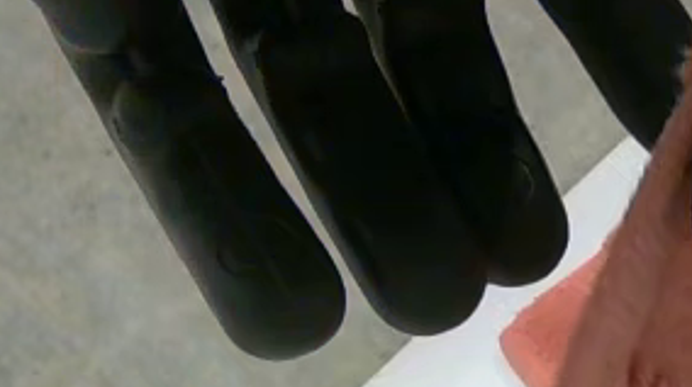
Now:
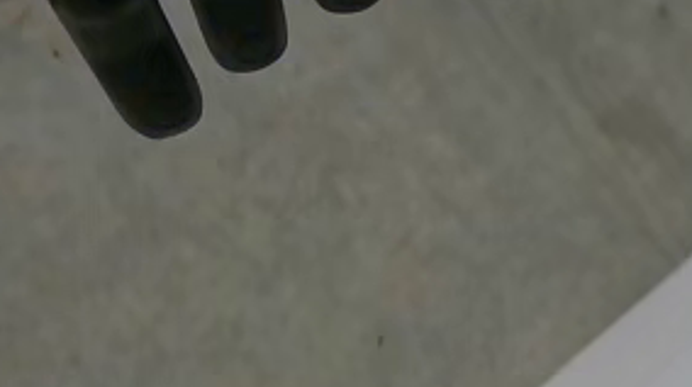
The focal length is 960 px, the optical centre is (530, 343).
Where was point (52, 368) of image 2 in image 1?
[84, 158]
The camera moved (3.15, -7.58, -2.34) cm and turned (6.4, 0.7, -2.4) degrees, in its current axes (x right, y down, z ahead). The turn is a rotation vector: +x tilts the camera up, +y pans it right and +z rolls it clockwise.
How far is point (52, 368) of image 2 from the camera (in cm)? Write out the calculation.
Same point in image 1: (84, 158)
Lens distortion: small
With the camera's turn undone = (84, 158) rotated by (-6.4, -0.7, 2.4) degrees = (83, 248)
Shift in y = 248 - 368 = -120 px
Pixels from centre = 248 - 343 = -95 px
Depth = (focal length · move down - pixels from centre · move ahead) / shift = (960 · (-7.58) - (-95) · (-2.34)) / (-120) = (-7276.8 - 222.3) / (-120) = -7499.1 / (-120) = 62.5 cm
